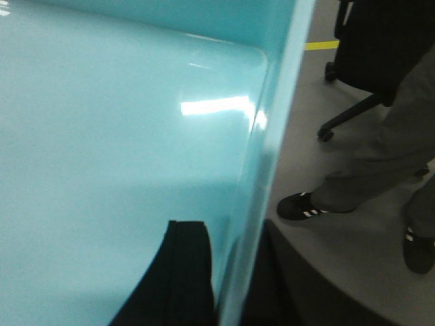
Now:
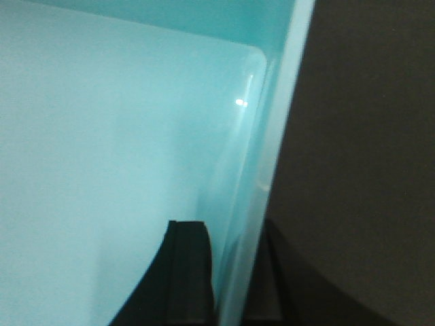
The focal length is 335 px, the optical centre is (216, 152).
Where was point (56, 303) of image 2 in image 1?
[66, 301]
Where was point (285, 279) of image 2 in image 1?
on the gripper
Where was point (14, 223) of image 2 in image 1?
[25, 220]
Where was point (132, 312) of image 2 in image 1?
on the gripper
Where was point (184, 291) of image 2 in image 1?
on the gripper
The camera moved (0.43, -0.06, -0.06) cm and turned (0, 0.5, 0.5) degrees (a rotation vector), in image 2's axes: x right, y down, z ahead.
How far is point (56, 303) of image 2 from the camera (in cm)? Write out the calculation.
Match in image 1: (66, 301)
Lens distortion: small
With the camera's turn undone = (66, 301) rotated by (0, -0.5, -0.5) degrees = (64, 303)
Shift in x = 64 - 56 = 8 px, too small to triangulate
Estimated depth ~ 17.4 cm
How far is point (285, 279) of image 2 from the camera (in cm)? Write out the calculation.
Match in image 1: it moves with the camera, so can't triangulate
Estimated depth ~ 7.7 cm
